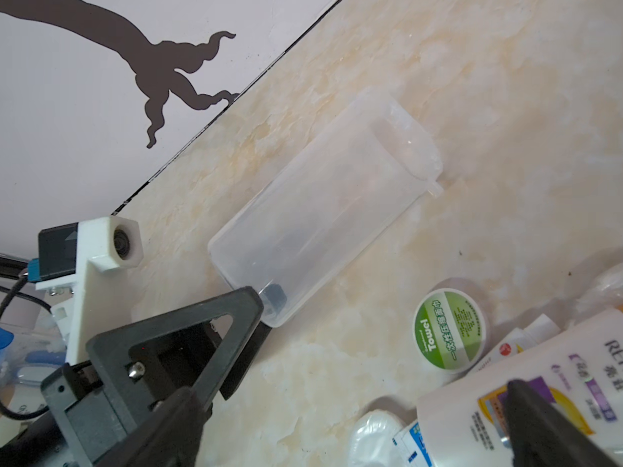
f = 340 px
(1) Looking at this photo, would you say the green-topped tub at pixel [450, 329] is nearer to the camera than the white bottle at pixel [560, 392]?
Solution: no
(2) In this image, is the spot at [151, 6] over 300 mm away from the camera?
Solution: yes
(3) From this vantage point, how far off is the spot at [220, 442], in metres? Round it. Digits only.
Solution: 0.32
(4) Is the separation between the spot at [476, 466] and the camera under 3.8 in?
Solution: no
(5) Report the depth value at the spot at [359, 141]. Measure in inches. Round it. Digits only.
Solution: 13
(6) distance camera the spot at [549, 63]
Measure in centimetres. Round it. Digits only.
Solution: 22
